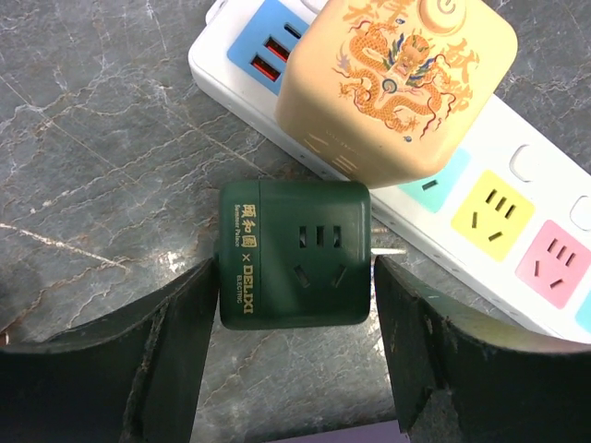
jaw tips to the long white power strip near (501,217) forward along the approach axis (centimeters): 3.1
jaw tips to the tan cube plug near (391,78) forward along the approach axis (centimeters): 1.6
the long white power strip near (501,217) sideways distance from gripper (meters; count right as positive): +0.098
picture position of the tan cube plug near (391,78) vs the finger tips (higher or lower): higher
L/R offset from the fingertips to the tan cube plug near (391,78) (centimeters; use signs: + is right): +2.7
